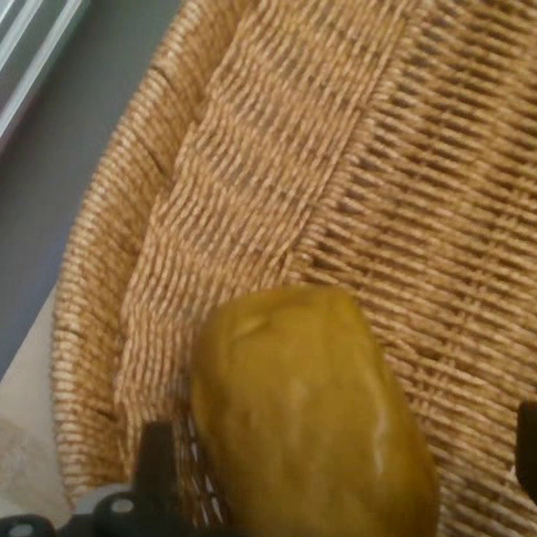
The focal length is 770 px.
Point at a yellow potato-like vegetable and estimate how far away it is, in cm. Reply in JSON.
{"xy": [312, 438], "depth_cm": 19.6}
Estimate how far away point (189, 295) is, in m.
0.247
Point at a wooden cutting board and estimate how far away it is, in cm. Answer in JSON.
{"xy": [4, 474], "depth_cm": 27.3}
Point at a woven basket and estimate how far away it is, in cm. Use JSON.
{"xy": [406, 153], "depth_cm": 26.6}
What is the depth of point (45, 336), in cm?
28.5
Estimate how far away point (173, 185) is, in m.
0.241
